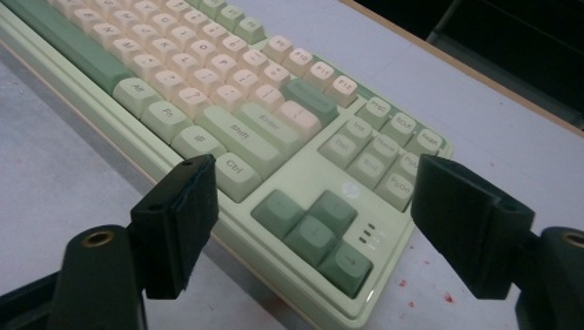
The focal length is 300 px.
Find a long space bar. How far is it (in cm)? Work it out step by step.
Pixel: (95, 62)
Edges: (58, 49), (77, 27)
Apparent span = sqrt((77 - 58)**2 + (49 - 27)**2) = 29 px
Physical span ~ 1.7 cm
Distance = focal length * physical span / apparent span = 300 * 1.7 / 29 = 17.6 cm
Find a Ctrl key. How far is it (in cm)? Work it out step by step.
Pixel: (237, 176)
Edges: (223, 190), (246, 162)
Apparent span = sqrt((246 - 223)**2 + (190 - 162)**2) = 36 px
Physical span ~ 1.7 cm
Distance = focal length * physical span / apparent span = 300 * 1.7 / 36 = 14.2 cm
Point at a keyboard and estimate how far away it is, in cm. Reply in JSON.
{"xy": [189, 84], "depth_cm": 17.4}
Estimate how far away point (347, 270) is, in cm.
12.4
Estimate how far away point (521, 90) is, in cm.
136.4
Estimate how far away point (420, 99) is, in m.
0.303
